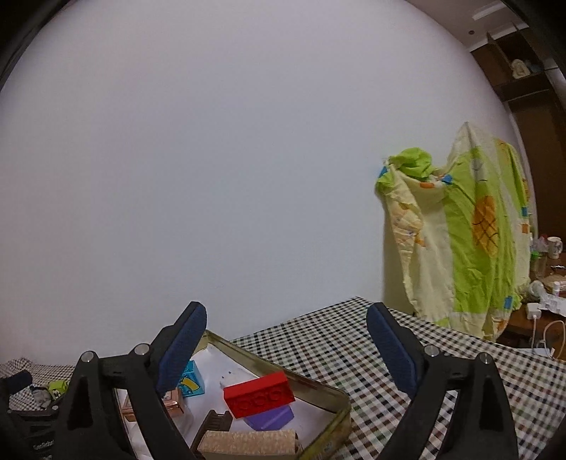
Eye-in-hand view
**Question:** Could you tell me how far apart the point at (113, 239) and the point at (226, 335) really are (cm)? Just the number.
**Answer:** 29.2

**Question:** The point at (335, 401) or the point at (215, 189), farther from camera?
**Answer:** point at (215, 189)

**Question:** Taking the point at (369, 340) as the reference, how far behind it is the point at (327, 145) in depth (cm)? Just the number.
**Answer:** 15.5

